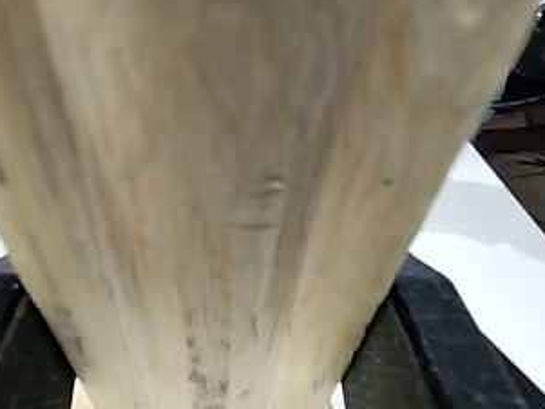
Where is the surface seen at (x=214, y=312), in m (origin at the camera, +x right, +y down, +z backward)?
(-0.007, 0.013, -0.066)

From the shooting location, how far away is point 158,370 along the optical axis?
76 millimetres

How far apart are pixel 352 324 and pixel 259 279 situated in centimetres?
1.7

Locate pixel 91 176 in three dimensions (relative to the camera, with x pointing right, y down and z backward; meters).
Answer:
(-0.018, -0.003, -0.052)

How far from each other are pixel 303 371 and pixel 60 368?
34 mm

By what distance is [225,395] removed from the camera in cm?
8.2

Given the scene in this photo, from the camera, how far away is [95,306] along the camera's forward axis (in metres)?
0.07

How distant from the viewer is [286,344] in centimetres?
7.2

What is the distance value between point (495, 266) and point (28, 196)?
36.7 cm

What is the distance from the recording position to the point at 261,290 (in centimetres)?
6.4

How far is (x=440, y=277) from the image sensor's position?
7.5 cm

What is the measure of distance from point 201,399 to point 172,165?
0.146 ft

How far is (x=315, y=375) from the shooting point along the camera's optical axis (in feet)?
0.26

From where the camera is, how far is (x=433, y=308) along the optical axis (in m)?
0.07

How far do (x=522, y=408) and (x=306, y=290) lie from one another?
2.4 cm

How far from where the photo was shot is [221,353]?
7.3cm

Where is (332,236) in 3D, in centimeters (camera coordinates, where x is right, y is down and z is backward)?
(0.6, 0.3, -5.9)
